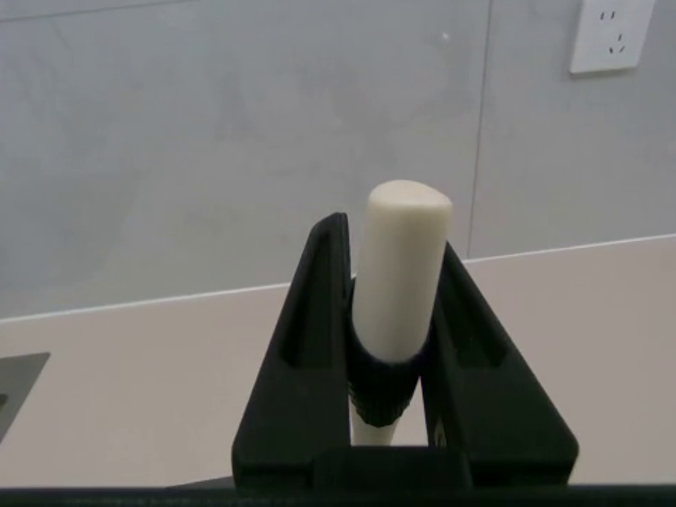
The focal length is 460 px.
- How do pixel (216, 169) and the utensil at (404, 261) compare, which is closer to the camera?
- The utensil at (404, 261)
